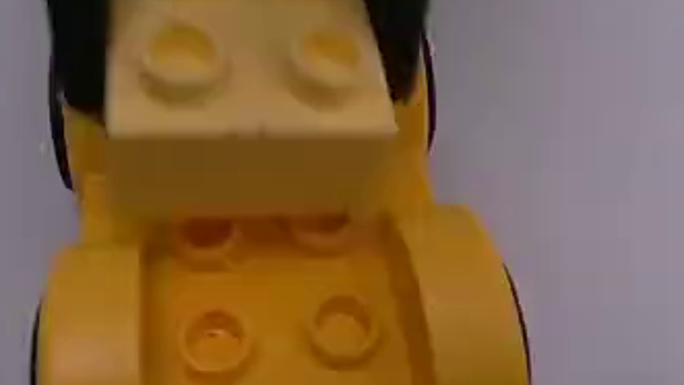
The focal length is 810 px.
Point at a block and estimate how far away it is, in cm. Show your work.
Location: (244, 75)
Endpoints: (108, 65), (378, 54)
Apparent size = sqrt((378 - 108)**2 + (65 - 54)**2) = 270 px
Physical size ~ 3.2 cm
Distance from the camera = focal length * physical size / apparent size = 810 * 3.2 / 270 = 9.6 cm
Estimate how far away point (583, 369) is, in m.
0.123
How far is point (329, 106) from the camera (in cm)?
9.2
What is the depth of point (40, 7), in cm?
17.7
